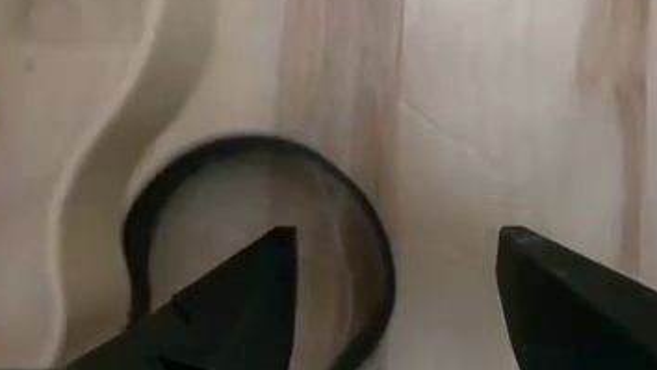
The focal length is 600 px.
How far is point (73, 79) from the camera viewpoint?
4.69 inches

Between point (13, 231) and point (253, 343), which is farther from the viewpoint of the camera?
point (13, 231)

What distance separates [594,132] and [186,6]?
0.08 m

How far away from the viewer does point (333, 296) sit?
12.1 cm

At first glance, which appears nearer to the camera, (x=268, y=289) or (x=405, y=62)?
(x=268, y=289)

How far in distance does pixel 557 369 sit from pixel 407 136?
52 mm

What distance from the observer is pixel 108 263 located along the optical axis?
108 millimetres

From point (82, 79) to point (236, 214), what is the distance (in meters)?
0.04

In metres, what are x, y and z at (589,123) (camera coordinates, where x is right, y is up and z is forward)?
(0.052, 0.012, 0.117)

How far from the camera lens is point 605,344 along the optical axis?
0.07m

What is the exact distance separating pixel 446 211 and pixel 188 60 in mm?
58

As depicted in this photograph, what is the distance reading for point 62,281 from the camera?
98 mm

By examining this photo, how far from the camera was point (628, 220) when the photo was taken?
4.64 inches

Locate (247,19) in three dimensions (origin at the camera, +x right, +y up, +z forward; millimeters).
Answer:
(-16, 33, 118)

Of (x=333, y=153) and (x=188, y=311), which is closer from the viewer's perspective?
(x=188, y=311)

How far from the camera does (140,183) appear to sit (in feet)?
0.39

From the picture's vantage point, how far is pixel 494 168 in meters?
0.12

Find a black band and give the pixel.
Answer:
(169, 166)
